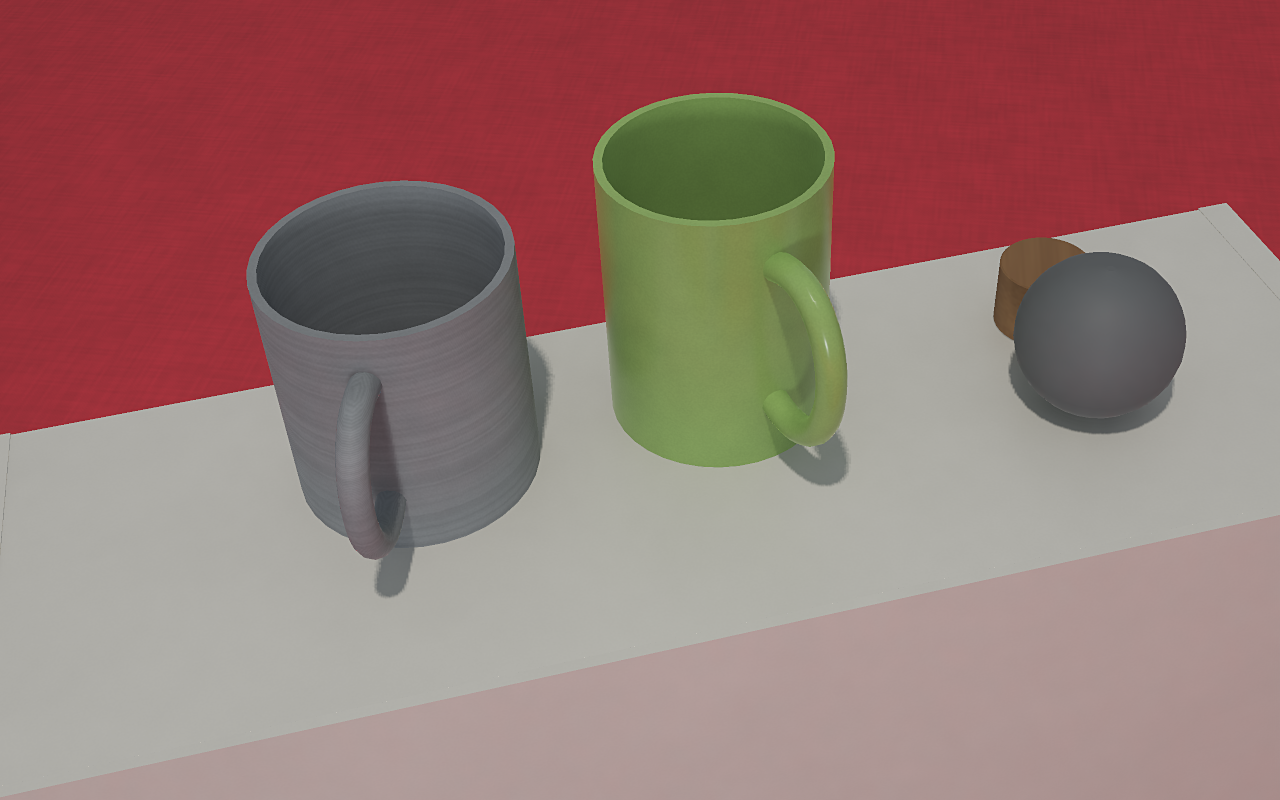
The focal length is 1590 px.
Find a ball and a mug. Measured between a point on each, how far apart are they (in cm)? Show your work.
Ball: pixel (1099, 334), depth ≈ 51.8 cm
Mug: pixel (402, 381), depth ≈ 47.8 cm
Difference across the image ≈ 22.1 cm
Depth difference = 51.8 − 47.8 = 4.0 cm
Straight-line distance = √(difference across the image² + depth difference²) = √(22.1² + 4.0²) = 22.5 cm
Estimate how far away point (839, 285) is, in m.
0.619
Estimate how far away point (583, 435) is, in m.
0.562
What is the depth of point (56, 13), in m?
1.709
